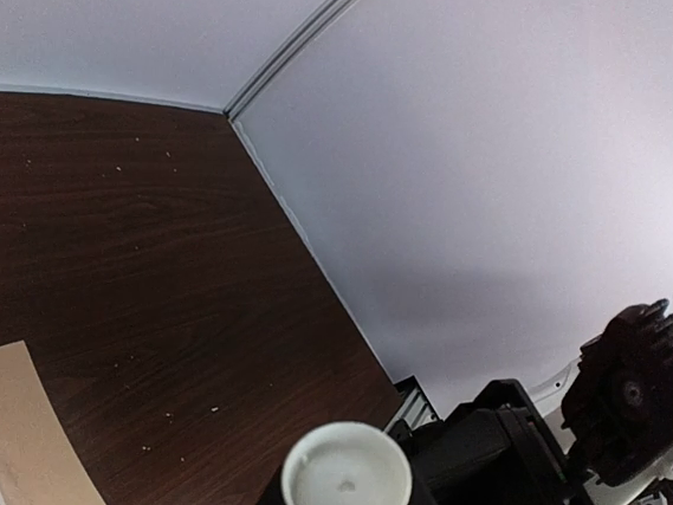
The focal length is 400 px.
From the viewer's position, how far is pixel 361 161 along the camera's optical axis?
2.472 ft

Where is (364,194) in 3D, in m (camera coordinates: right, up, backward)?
(0.054, 0.111, -0.759)

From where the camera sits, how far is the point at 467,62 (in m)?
0.632

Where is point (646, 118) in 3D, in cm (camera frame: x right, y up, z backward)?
(51.1, 23.1, -49.9)

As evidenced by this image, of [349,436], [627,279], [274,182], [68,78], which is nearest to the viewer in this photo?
[349,436]

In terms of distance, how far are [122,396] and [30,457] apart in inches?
4.66

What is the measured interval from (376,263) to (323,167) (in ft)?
0.721

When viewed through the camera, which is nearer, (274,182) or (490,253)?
(490,253)

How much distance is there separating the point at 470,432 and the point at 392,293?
63.6 cm

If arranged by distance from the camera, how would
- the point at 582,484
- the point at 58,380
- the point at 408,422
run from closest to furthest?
the point at 582,484
the point at 58,380
the point at 408,422

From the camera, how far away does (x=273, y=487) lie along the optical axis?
0.249ft

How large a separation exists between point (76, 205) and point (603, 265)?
0.791 m

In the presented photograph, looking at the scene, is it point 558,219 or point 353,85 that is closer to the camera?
point 558,219

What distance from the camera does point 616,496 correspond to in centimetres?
12.7

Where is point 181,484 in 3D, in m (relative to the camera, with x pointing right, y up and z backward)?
(-0.158, -0.231, -0.334)

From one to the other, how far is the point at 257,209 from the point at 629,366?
67.3 centimetres

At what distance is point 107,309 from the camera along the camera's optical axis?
1.266 ft

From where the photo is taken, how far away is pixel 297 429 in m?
0.489

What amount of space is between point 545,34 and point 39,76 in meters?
0.820

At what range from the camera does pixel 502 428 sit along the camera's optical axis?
12.7cm

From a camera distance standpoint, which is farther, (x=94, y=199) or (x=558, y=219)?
(x=558, y=219)

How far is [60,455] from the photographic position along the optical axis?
0.859 ft

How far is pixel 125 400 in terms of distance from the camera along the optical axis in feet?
1.132
